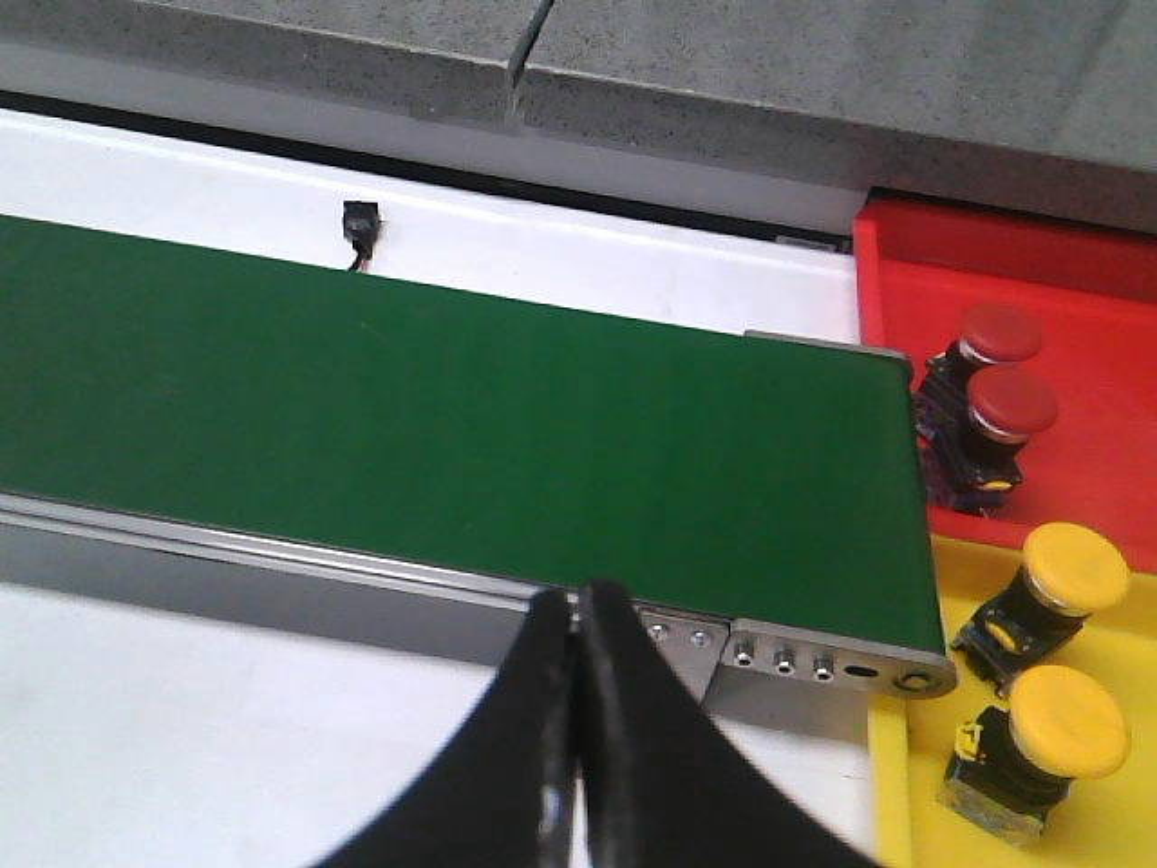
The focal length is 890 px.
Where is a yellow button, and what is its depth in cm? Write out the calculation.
Pixel: (1071, 731)
Edge pixels: (1011, 721), (1123, 721)
Size in the image = 1123 - 1011 = 112 px
Real size: about 3.5 cm
Distance from the camera = focal length * real size / size in the image = 890 * 3.5 / 112 = 27.8 cm
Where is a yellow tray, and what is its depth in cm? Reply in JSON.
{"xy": [1103, 827], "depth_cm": 34.4}
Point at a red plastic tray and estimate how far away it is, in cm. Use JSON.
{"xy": [930, 261], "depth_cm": 56.2}
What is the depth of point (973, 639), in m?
0.37
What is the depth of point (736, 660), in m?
0.32
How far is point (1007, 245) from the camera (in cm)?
54.5
